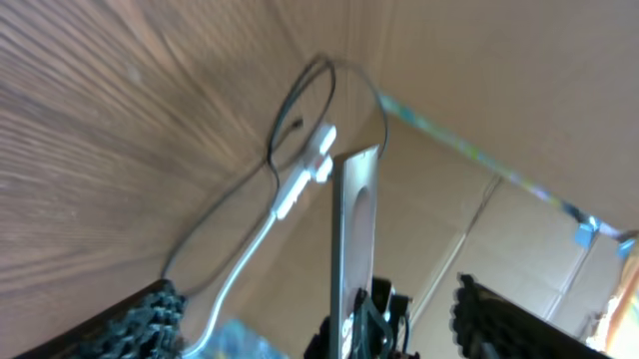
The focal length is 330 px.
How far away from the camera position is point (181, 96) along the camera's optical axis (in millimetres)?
251

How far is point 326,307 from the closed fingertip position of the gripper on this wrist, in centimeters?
94.1

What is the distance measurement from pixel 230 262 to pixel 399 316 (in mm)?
359

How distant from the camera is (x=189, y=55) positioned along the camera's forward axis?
0.771 feet

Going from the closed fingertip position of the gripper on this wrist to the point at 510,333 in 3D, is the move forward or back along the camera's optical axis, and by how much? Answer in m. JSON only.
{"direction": "back", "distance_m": 0.026}

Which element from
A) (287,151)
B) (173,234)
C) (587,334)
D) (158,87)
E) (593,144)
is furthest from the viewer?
(587,334)

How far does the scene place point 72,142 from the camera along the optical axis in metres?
0.191

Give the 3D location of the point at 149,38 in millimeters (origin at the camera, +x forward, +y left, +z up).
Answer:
(198, 105, 88)

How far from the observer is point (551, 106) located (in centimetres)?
62.0

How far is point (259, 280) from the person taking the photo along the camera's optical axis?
960mm

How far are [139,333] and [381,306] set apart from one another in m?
0.304

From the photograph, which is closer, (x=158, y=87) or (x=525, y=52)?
(x=158, y=87)

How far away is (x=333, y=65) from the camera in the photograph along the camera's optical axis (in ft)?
1.658

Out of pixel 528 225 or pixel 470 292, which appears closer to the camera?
pixel 470 292

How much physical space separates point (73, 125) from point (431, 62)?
0.702 metres

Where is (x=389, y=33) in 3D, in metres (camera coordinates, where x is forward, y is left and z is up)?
(0.689, -0.148, 0.314)

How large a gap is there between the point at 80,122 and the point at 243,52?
5.81 inches

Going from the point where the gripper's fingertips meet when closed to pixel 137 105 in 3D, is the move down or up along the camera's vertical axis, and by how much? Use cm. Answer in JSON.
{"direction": "up", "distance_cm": 8.5}

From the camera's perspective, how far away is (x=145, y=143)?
0.244m

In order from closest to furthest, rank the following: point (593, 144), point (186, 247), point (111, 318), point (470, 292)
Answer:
point (111, 318) → point (470, 292) → point (186, 247) → point (593, 144)

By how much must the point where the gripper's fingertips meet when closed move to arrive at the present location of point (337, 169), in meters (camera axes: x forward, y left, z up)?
(0.116, -0.012, 0.041)

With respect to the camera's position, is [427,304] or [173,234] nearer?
[173,234]

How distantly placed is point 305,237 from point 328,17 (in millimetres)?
729

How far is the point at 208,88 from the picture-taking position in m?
0.274

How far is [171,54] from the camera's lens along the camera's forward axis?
0.722ft

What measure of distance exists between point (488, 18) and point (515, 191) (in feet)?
2.019

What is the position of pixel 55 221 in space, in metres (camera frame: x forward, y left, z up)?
(0.212, 0.175, -0.028)
